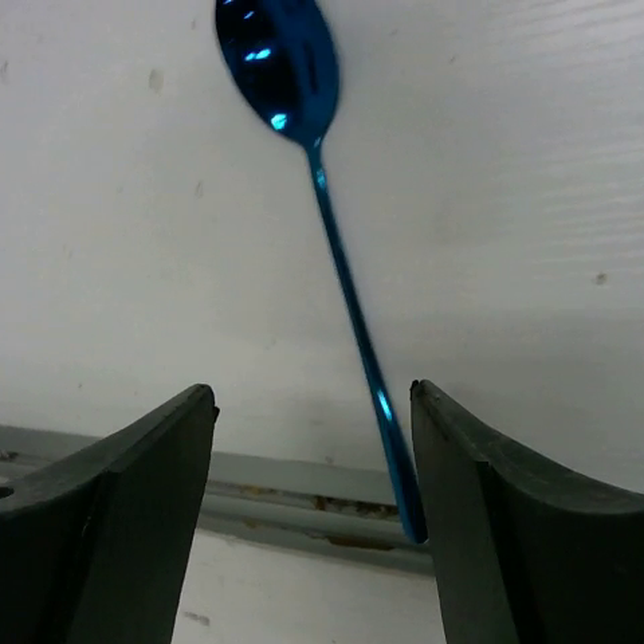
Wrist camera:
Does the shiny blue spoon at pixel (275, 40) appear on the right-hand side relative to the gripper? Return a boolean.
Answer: false
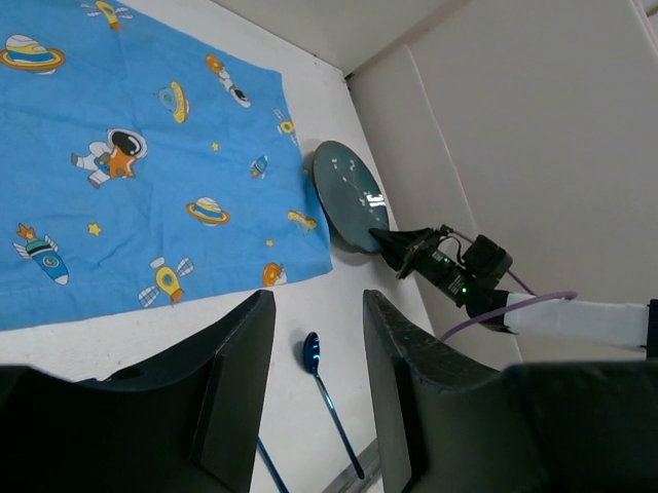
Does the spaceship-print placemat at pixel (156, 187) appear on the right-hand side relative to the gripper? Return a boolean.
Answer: false
